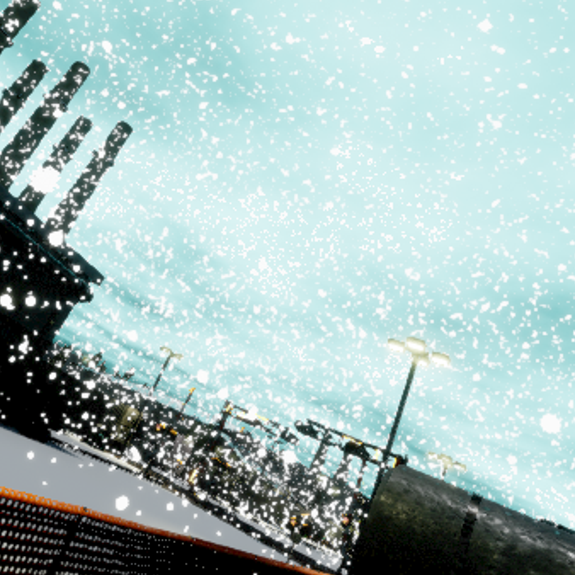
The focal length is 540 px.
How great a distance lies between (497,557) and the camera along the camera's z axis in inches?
311

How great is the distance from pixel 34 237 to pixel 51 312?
578cm

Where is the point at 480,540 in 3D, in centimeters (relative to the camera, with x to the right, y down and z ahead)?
(249, 325, 807)

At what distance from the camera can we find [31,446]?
84.1ft

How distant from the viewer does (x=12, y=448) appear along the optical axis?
2171 centimetres

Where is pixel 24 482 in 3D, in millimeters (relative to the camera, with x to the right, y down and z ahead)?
(-7669, 5464, 15998)

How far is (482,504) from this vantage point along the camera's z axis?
860 centimetres

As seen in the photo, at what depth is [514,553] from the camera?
26.0 feet

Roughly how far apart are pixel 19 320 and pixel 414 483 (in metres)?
32.4

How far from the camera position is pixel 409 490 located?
8.65 metres

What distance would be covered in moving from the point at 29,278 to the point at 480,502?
32755 millimetres

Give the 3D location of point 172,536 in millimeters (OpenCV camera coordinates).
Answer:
(-1939, 3944, 9380)

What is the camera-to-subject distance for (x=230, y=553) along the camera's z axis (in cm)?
1158

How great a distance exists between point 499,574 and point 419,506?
119 cm

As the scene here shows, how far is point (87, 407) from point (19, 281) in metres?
9.35

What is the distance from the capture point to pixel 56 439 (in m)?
34.0

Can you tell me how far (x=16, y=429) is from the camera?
2974cm
